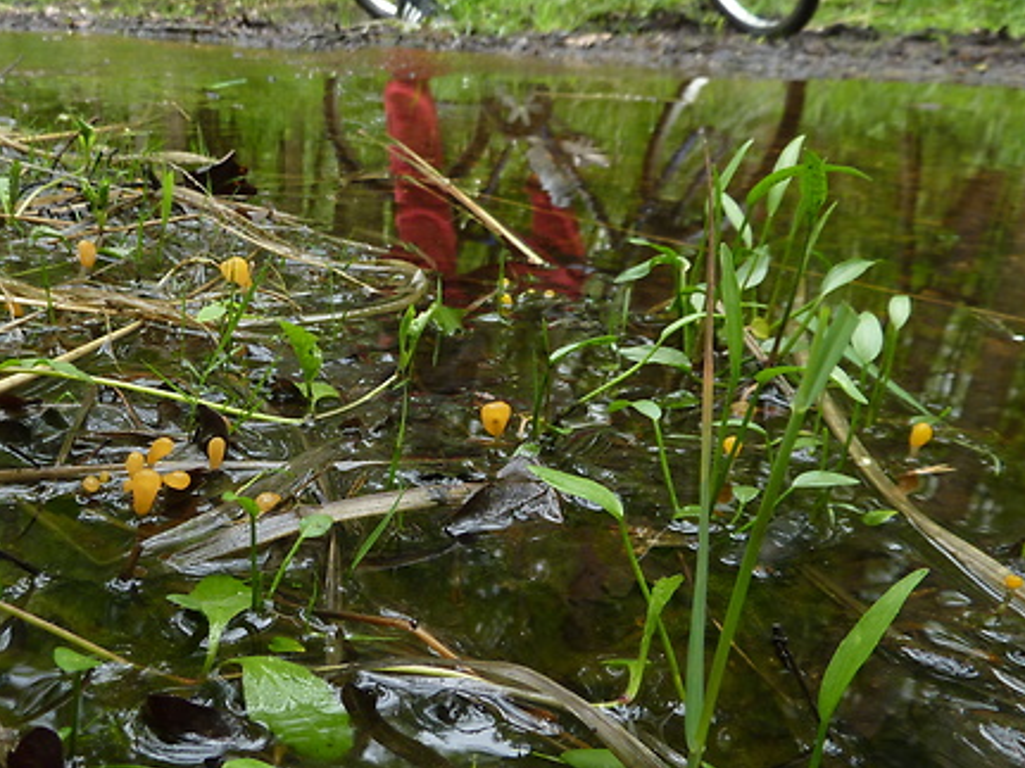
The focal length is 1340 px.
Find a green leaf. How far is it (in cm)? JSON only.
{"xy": [862, 643], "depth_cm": 26.1}
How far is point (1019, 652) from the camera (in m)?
0.329
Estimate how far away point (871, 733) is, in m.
0.304
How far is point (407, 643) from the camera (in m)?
0.329
